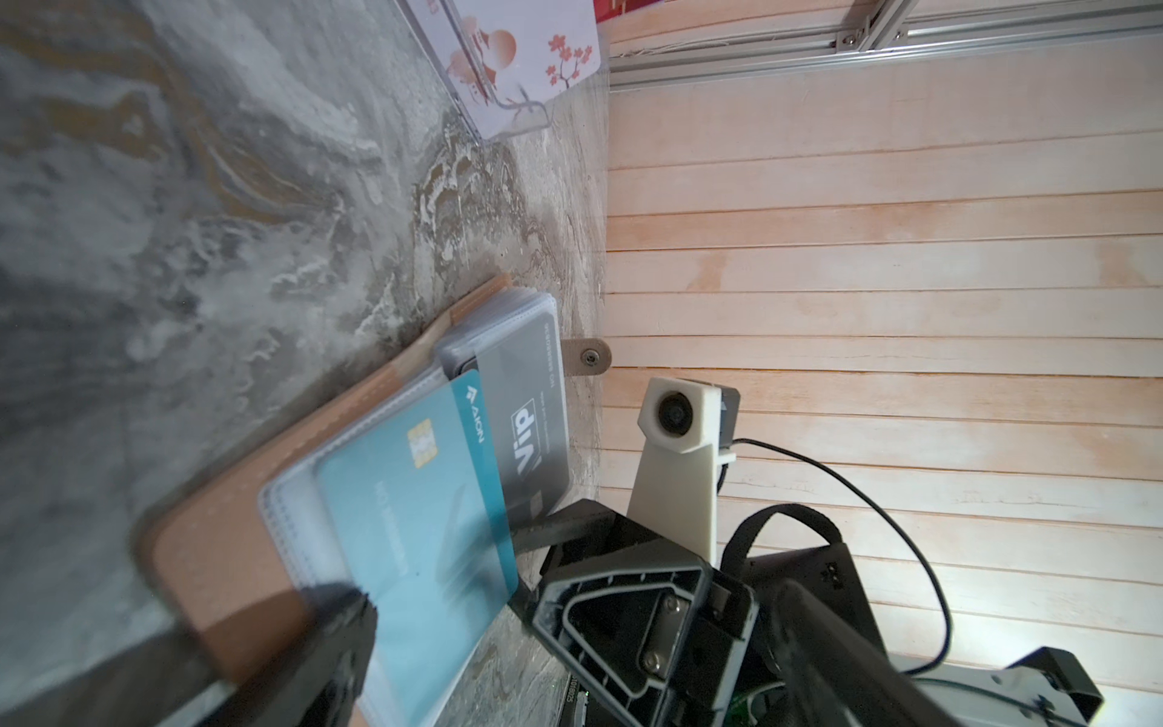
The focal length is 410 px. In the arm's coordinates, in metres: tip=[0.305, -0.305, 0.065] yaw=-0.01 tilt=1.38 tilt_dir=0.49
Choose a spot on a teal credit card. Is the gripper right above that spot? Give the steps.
Teal credit card: pixel (427, 535)
Where the gripper would land: (393, 592)
Offset right in the image ≈ 0.012 m
Offset up in the image ≈ 0.010 m
Image right, in the arm's axes = (cos(yaw), sin(yaw)) = (cos(-0.01), sin(-0.01)) = (1.000, -0.010)
Image up, in the arm's axes = (-sin(yaw), cos(yaw)) = (0.010, 1.000)
Move = offset right × image right + offset up × image up = 0.012 × (1.000, -0.010) + 0.010 × (0.010, 1.000) = (0.012, 0.010) m
New position = tip + move = (0.305, -0.305) + (0.012, 0.010) = (0.317, -0.295) m
Distance to move = √(0.012² + 0.010²) = 0.016 m
Lined up (within 0.02 m)? 0.016 < 0.02, so yes
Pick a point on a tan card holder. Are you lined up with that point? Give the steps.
Tan card holder: pixel (208, 553)
Where the gripper would land: (393, 592)
Offset right in the image ≈ -0.037 m
Offset up in the image ≈ 0.023 m
Image right, in the arm's axes = (cos(yaw), sin(yaw)) = (cos(-0.01), sin(-0.01)) = (1.000, -0.010)
Image up, in the arm's axes = (-sin(yaw), cos(yaw)) = (0.010, 1.000)
Move = offset right × image right + offset up × image up = -0.037 × (1.000, -0.010) + 0.023 × (0.010, 1.000) = (-0.037, 0.023) m
New position = tip + move = (0.305, -0.305) + (-0.037, 0.023) = (0.268, -0.282) m
Distance to move = √((-0.037)² + 0.023²) = 0.044 m
Lined up (within 0.02 m)? 0.044 ≥ 0.02, so no
